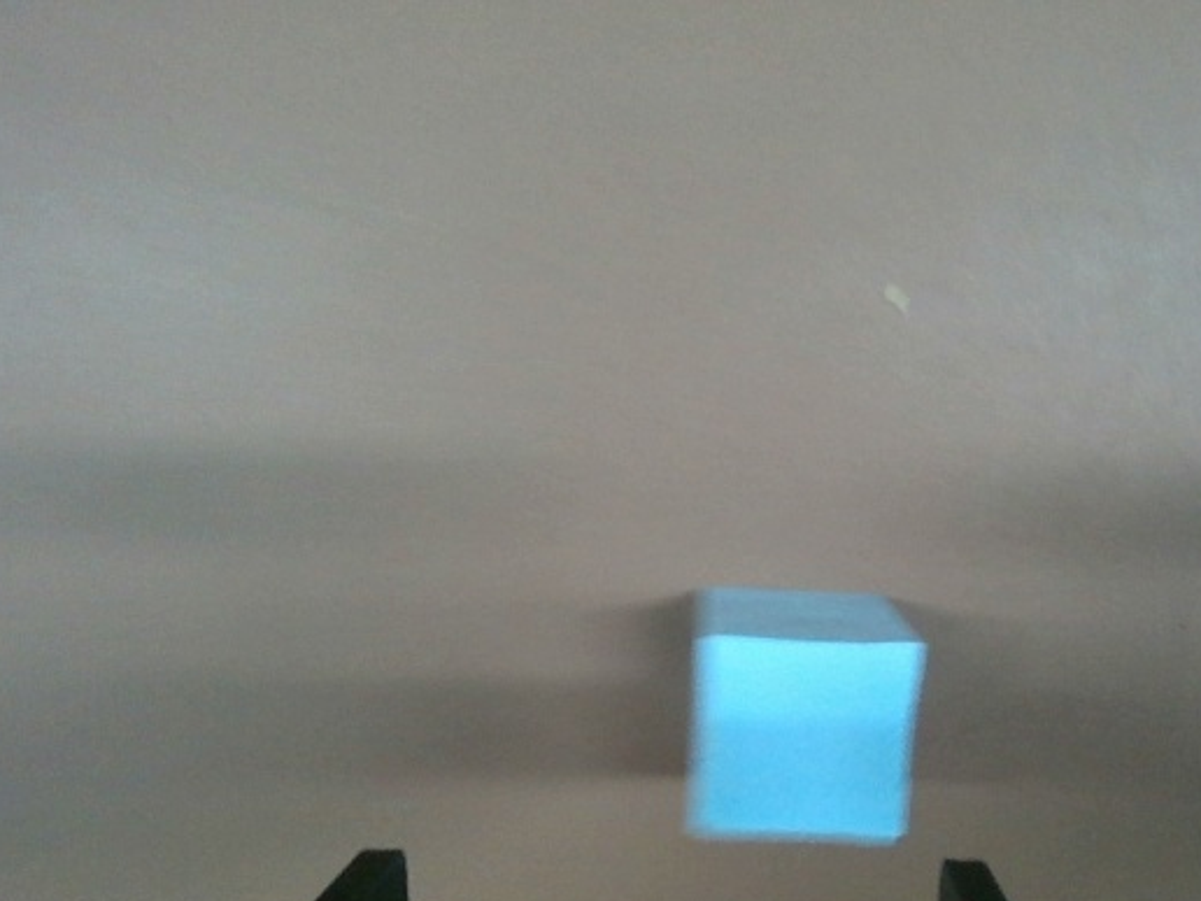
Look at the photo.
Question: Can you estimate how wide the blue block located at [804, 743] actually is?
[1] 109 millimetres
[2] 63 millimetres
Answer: [2] 63 millimetres

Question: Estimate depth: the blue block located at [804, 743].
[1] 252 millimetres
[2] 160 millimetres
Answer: [1] 252 millimetres

